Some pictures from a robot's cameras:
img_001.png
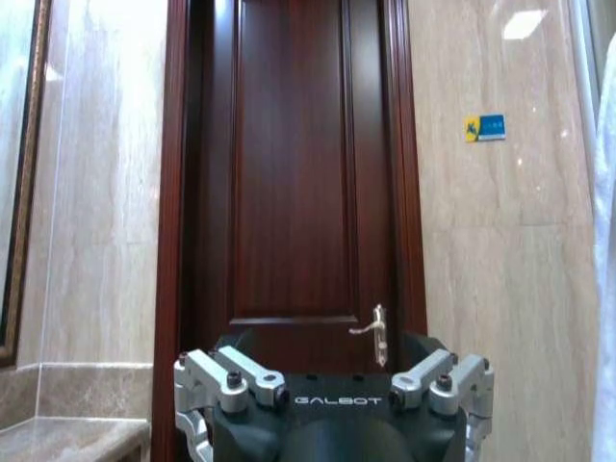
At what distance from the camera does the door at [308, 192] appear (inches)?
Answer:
About 42.8 in.
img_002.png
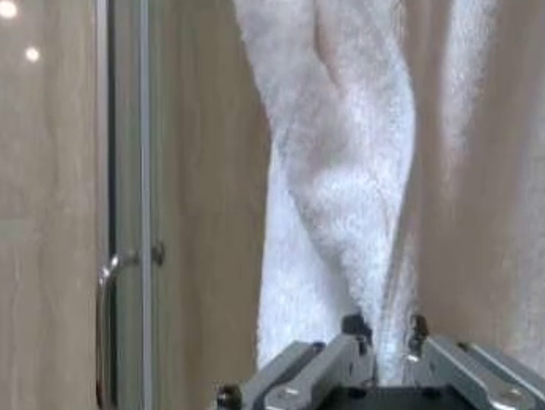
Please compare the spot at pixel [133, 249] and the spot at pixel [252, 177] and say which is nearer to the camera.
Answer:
The spot at pixel [133, 249].
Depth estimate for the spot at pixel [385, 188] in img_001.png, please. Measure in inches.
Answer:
About 41.7 in.
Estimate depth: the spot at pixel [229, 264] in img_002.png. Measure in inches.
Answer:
About 41.8 in.
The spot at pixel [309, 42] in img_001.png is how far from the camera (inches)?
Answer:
About 45.3 in.
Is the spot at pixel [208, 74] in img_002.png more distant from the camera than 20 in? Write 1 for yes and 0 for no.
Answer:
1
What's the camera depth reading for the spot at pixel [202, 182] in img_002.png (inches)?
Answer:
About 41.1 in.
